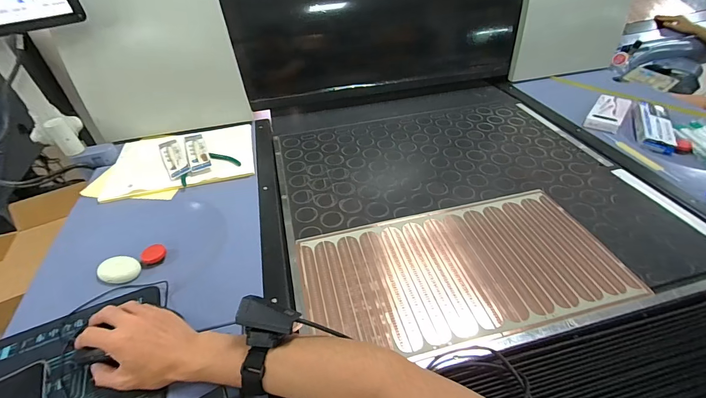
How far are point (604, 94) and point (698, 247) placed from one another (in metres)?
0.599

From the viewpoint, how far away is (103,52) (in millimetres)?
748

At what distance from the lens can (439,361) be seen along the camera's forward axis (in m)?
0.422

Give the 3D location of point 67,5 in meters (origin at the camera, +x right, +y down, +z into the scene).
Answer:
(-0.551, -0.372, 0.642)

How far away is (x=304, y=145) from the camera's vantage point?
835 millimetres

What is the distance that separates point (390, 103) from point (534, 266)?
663 millimetres

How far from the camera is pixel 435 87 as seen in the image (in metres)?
1.025

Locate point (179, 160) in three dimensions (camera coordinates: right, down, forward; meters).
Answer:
(-0.400, -0.089, 0.766)

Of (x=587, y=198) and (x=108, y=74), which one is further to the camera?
(x=108, y=74)

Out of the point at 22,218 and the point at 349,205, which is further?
the point at 22,218

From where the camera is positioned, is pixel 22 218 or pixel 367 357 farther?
pixel 22 218

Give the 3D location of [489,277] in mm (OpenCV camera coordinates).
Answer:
(208, 119, 507)

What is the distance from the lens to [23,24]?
24.59 inches

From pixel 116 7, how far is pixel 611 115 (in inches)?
47.19

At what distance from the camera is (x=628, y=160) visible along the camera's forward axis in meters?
0.729

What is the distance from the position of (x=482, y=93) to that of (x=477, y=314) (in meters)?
0.799

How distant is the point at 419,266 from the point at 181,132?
746 millimetres

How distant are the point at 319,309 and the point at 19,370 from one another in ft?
1.241

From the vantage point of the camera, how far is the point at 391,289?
19.72 inches

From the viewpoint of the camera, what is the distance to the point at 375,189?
69.1 centimetres

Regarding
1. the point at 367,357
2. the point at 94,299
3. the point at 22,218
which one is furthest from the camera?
the point at 22,218

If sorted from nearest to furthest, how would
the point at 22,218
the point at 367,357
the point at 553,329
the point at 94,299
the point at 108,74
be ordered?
the point at 367,357, the point at 553,329, the point at 94,299, the point at 108,74, the point at 22,218

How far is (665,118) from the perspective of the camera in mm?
861
